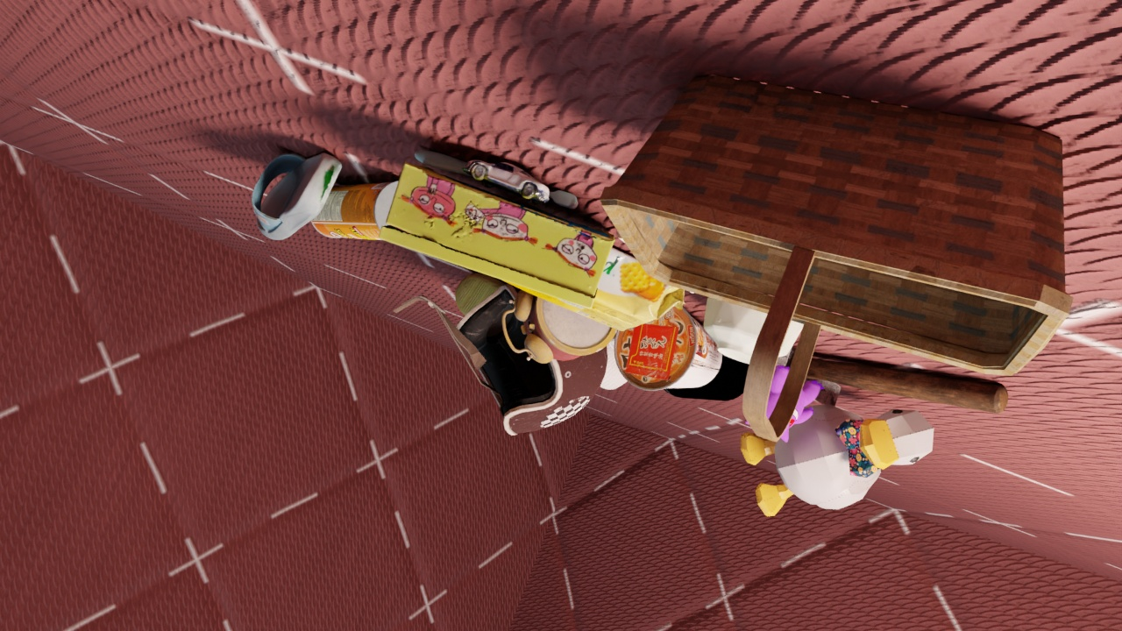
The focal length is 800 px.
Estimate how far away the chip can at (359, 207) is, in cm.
106.3
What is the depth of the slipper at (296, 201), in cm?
105.7
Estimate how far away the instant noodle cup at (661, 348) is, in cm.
110.5
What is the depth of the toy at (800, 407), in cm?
102.0
